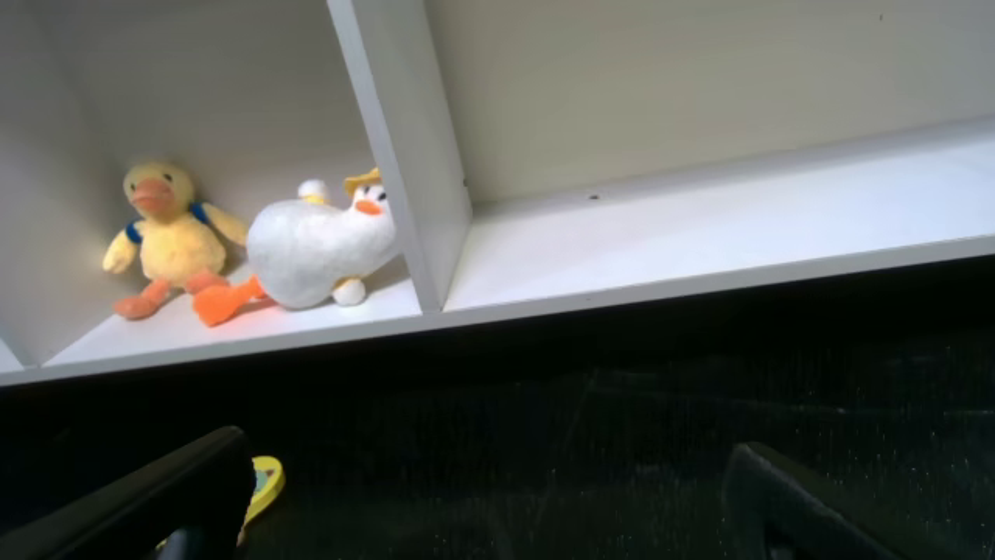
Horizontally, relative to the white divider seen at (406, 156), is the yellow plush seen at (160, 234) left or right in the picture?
left
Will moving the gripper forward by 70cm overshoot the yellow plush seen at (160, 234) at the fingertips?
yes
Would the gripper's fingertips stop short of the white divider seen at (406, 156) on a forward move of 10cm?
yes
